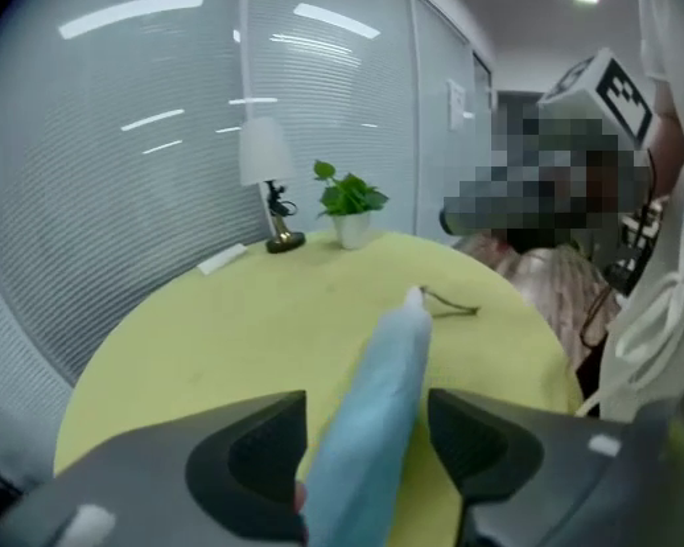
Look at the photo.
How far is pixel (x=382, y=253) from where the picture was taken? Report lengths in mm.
Its depth is about 504 mm.
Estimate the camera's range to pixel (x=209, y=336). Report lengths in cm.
I'd estimate 31.5 cm.
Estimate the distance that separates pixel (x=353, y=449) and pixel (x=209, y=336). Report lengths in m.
About 0.321 m apart.
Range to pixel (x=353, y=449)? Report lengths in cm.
It's roughly 10.6 cm from the lens.
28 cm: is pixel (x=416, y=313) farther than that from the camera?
no
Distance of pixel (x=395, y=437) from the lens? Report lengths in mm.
About 115 mm.
